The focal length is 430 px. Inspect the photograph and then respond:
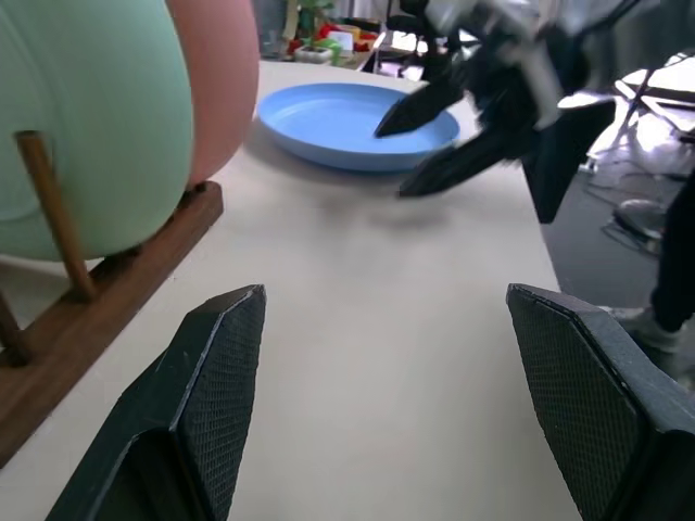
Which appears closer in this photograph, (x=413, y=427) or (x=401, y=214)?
(x=413, y=427)

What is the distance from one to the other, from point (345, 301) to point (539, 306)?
168 millimetres

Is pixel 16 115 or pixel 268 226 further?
pixel 268 226

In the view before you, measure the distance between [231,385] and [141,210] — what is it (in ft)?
0.47

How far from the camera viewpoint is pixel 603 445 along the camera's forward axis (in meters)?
0.07

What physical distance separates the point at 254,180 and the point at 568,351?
31.5cm

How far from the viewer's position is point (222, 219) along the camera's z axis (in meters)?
0.30

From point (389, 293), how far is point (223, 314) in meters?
0.19

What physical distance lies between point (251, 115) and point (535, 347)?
219 mm

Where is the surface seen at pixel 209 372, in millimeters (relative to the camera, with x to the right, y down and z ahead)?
(-22, 17, 68)

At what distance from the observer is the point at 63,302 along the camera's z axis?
19.9 centimetres

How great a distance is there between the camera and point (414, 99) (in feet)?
1.11

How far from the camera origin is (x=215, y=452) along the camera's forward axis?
68 mm

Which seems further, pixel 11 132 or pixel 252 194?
pixel 252 194

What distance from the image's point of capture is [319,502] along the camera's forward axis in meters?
0.16

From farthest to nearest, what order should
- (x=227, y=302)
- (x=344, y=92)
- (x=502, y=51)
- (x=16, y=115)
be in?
(x=344, y=92), (x=502, y=51), (x=16, y=115), (x=227, y=302)

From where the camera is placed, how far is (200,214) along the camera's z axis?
0.904 ft

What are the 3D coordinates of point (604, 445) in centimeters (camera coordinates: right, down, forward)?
(3.9, 2.8, 6.5)

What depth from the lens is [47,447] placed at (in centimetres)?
16.4

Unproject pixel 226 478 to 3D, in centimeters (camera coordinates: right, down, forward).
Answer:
(-2.1, 3.6, 7.2)

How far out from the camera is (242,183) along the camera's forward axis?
0.35m

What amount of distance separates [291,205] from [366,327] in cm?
13.5

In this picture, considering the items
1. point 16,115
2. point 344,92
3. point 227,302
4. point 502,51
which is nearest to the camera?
point 227,302
